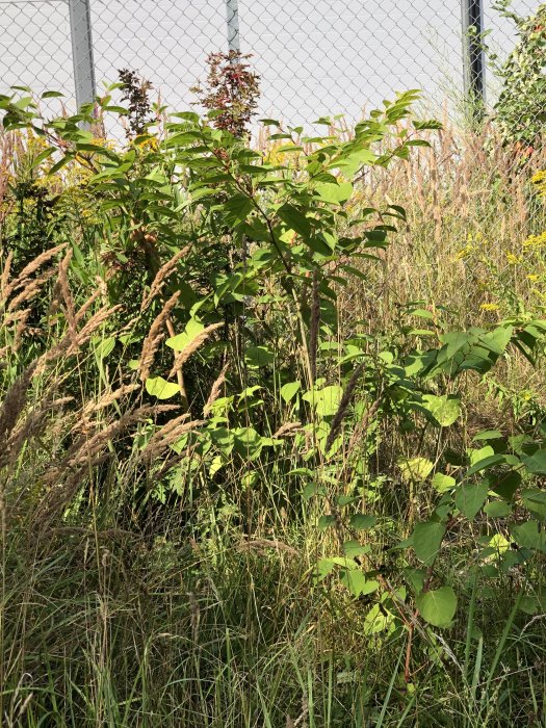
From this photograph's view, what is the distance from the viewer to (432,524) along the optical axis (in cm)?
146

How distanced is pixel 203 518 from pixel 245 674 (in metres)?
0.64

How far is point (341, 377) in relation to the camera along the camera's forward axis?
221cm

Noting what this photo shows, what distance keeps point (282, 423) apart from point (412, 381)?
35cm

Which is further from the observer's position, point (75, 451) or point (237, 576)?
point (237, 576)

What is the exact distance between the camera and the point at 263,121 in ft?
6.13

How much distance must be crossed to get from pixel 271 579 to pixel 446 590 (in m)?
0.52

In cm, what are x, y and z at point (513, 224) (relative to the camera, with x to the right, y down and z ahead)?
(101, -59, 376)

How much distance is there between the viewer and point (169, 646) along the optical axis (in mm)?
1532

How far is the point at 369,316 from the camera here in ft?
8.84

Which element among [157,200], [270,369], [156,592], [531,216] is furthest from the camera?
[531,216]

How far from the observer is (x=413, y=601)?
1.67 m

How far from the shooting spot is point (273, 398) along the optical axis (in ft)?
7.97

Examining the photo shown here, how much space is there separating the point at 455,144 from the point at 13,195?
2343 millimetres

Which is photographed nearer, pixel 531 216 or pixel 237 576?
pixel 237 576

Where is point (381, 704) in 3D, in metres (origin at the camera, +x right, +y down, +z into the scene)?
(0.19, 0.59, 1.55)

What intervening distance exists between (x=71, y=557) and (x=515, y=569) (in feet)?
2.88

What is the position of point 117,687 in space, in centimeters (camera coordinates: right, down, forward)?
(-26, 54, 148)

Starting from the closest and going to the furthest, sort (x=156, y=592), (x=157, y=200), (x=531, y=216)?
(x=156, y=592)
(x=157, y=200)
(x=531, y=216)

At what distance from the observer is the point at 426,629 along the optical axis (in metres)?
1.46

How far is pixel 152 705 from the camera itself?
1435 millimetres

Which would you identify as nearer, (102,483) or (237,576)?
(237,576)

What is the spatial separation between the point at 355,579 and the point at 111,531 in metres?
0.47
